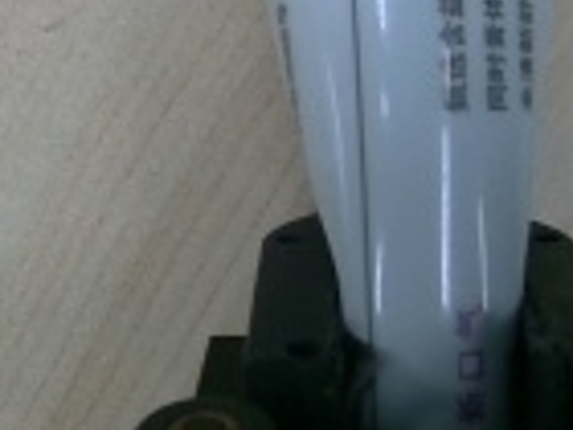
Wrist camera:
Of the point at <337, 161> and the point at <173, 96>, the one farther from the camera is the point at <173, 96>.
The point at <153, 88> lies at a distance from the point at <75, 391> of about 0.039 meters.
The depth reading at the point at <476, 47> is 0.072 meters.
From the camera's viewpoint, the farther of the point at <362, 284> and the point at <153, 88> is the point at <153, 88>.
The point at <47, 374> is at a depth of 0.113 meters.
